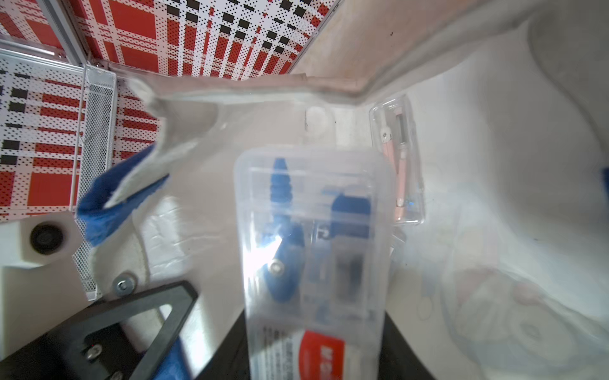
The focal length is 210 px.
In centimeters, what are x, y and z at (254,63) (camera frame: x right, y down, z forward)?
(-13.4, -31.8, 58.3)

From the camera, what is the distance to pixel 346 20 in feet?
1.256

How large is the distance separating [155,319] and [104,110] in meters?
0.599

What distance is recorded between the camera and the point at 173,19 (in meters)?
0.452

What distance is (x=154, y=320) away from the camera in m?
0.138

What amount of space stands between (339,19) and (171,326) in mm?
484

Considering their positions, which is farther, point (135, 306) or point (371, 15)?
point (371, 15)

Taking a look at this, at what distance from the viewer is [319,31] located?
0.466 meters

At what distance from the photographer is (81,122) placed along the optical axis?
0.494 meters

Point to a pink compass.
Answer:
[399, 165]

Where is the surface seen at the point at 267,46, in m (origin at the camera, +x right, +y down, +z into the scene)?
(-0.093, -0.334, 0.540)

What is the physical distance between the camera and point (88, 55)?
1.607 ft

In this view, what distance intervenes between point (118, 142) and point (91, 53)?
192 mm

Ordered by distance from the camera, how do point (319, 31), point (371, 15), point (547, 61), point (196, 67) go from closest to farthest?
point (547, 61)
point (371, 15)
point (319, 31)
point (196, 67)

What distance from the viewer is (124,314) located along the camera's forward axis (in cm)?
13.0

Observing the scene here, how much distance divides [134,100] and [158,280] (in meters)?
0.601

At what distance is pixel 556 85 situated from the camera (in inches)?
6.59

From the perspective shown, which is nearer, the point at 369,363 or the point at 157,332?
the point at 369,363
